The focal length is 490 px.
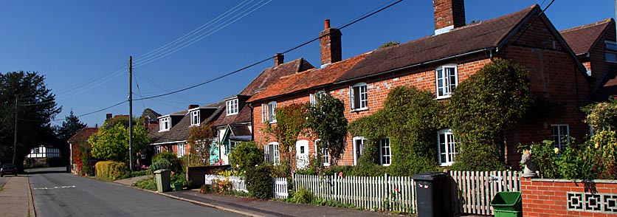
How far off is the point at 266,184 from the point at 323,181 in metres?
3.18

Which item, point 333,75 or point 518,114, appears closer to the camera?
point 518,114

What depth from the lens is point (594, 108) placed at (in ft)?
47.2

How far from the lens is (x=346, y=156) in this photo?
20656mm

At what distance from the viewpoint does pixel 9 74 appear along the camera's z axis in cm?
7356

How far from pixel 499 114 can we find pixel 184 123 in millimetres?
37294

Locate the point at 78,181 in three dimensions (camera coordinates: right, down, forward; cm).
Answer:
(-1850, 585, 3962)

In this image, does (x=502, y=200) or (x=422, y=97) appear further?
(x=422, y=97)

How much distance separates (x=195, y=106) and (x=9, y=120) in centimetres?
3568

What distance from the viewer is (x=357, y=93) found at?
818 inches

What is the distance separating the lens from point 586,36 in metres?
22.1

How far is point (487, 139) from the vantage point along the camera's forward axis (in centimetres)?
1450

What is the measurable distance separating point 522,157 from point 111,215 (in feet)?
40.2

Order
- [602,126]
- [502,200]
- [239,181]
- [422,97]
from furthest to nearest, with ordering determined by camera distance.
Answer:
[239,181] → [422,97] → [602,126] → [502,200]

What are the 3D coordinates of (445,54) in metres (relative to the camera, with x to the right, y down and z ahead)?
(4.59, -1.82, 16.50)

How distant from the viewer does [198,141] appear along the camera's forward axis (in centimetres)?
3556

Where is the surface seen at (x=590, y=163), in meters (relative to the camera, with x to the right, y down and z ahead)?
(5.49, 1.07, 9.59)

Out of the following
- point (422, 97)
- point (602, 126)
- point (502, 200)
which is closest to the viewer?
point (502, 200)

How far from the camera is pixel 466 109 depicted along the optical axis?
14.9 metres

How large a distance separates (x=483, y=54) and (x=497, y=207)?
601 centimetres

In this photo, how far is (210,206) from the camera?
59.1 feet

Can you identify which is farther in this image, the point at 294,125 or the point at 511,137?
the point at 294,125

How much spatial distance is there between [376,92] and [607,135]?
9.40 metres
